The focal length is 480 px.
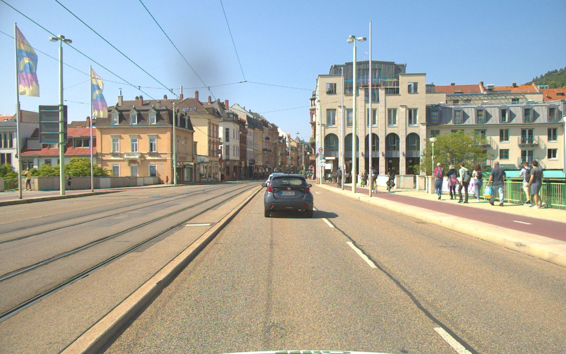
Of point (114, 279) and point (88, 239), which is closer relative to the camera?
point (114, 279)

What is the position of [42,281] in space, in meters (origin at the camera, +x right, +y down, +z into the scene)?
(-3.27, 1.37, 6.37)

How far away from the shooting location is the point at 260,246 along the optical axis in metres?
9.99

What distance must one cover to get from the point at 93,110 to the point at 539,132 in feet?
187

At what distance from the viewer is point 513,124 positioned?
2591 inches

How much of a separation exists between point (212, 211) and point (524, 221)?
1073cm

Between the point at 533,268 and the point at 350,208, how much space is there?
523 inches

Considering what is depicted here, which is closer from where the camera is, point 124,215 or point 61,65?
point 124,215

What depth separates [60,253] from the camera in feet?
28.4

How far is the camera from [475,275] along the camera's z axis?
7.29 m

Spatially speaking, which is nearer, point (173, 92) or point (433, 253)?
point (433, 253)

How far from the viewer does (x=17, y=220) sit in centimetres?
1640

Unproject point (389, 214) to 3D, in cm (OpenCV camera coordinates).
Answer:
(397, 147, 1851)

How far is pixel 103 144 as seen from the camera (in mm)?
70162

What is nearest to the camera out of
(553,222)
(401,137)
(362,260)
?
(362,260)

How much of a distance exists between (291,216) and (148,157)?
56455mm

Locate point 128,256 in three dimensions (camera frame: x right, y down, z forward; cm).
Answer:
(-277, 137, 833)

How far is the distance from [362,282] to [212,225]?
23.2 ft

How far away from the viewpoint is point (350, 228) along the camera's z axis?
1346 cm

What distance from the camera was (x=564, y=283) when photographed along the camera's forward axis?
6.86 metres

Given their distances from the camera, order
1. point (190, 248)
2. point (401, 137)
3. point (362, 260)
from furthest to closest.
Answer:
1. point (401, 137)
2. point (190, 248)
3. point (362, 260)

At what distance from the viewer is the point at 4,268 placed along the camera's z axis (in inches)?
291

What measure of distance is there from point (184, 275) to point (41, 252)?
3370 millimetres
